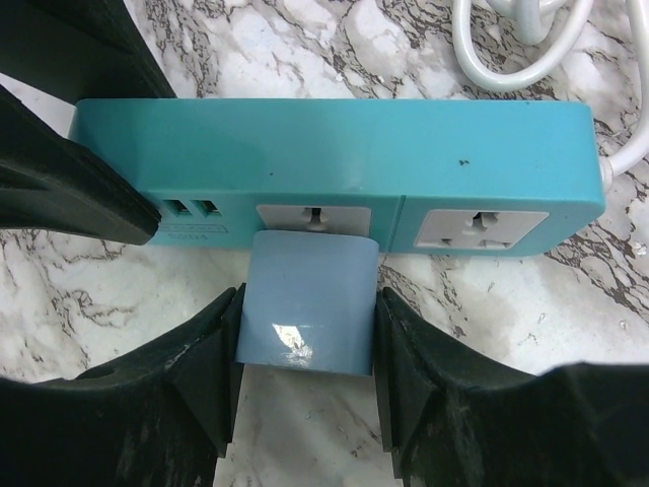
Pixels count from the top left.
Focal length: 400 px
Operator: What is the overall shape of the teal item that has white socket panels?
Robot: It is a long rectangular block with slightly rounded edges.
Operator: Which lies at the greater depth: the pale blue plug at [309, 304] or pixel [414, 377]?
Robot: The pale blue plug at [309, 304]
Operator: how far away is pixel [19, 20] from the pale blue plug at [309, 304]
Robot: 10.4 cm
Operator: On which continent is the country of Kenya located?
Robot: Africa
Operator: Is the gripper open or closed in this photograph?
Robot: Closed around an object
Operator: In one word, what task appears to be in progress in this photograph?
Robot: Plugging
